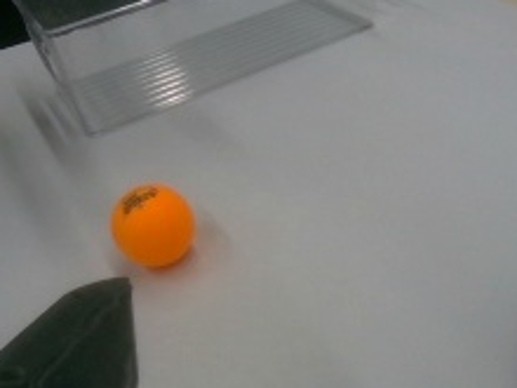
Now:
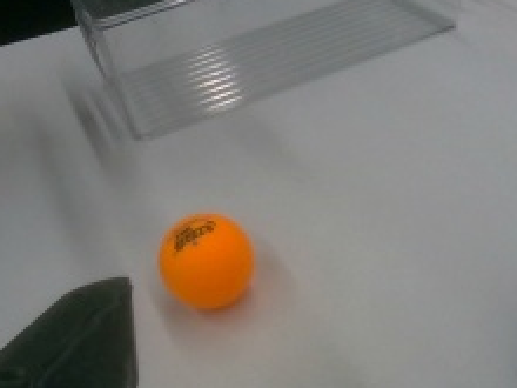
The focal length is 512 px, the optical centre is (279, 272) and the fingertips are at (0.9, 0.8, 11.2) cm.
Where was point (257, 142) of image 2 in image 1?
[201, 132]
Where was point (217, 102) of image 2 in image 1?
[162, 100]
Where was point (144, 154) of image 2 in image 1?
[98, 148]
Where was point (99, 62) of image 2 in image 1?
[52, 69]
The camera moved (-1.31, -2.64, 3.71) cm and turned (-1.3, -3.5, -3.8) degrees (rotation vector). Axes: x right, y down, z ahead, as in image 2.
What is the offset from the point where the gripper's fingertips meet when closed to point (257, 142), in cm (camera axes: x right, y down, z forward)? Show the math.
Same point in image 1: (201, 132)
Lens distortion: small
Corrected for the turn = (201, 132) rotated by (1.3, 3.5, 3.8) degrees = (242, 117)
Shift in y = 117 - 142 = -25 px
Pixels from centre = 117 - 272 = -155 px
Depth = (focal length * move down - pixels from centre * move ahead) / shift = (512 * (-2.64) - (-155) * 3.71) / (-25) = (-1351.68 - (-575.05)) / (-25) = -776.63 / (-25) = 31.1 cm
Right of the camera = (x - centre x) * depth / focal length = (257 - 279) * 31.1 / 512 = -1.3 cm
Down from the camera = (y - centre y) * depth / focal length = (142 - 272) * 31.1 / 512 = -7.9 cm
Offset = (right, down, depth) - fingertips = (-1.3, -7.9, 31.1) - (0.9, 0.8, 11.2) = (-2.2, -8.7, 19.9) cm
If I closed now, would that point be between the fingertips? no
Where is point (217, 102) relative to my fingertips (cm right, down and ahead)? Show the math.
Same point in image 1: (162, 100)
Lens distortion: small
Corrected for the turn = (162, 100) rotated by (1.3, 3.5, 3.8) degrees = (206, 83)
Shift in y = 83 - 102 = -19 px
Pixels from centre = 83 - 272 = -189 px
Depth = (focal length * move down - pixels from centre * move ahead) / shift = (512 * (-2.64) - (-189) * 3.71) / (-19) = (-1351.68 - (-701.19)) / (-19) = -650.49 / (-19) = 34.2 cm
Right of the camera = (x - centre x) * depth / focal length = (217 - 279) * 34.2 / 512 = -4.1 cm
Down from the camera = (y - centre y) * depth / focal length = (102 - 272) * 34.2 / 512 = -11.4 cm
Offset = (right, down, depth) - fingertips = (-4.1, -11.4, 34.2) - (0.9, 0.8, 11.2) = (-5.0, -12.2, 23.0) cm
If I closed now, would that point be between the fingertips? no
